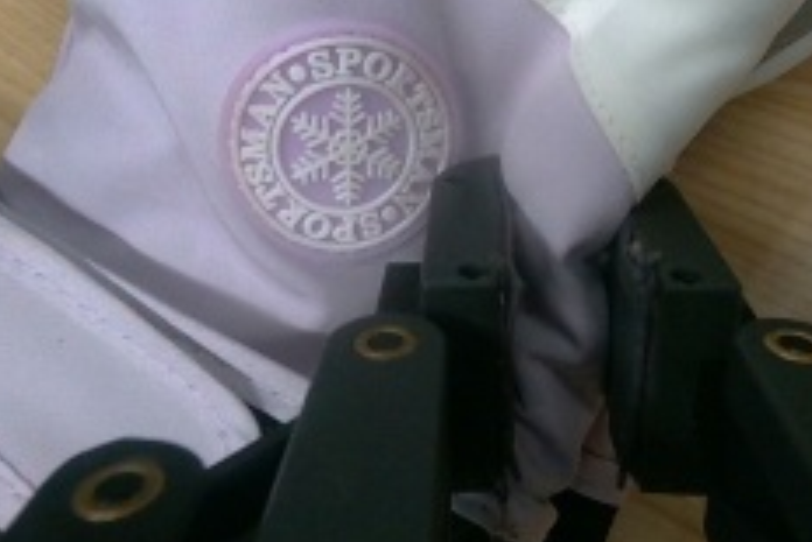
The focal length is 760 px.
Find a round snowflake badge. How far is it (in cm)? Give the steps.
Location: (334, 127)
Opposite edges: (234, 157), (446, 133)
Size in the image = √((446 - 234)² + (157 - 133)²) = 213 px
Actual size ≈ 2.4 cm
Distance from the camera = focal length · actual size / size in the image = 760 · 2.4 / 213 = 8.6 cm
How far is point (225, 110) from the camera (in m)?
0.084
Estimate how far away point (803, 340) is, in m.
0.072
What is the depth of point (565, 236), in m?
0.088
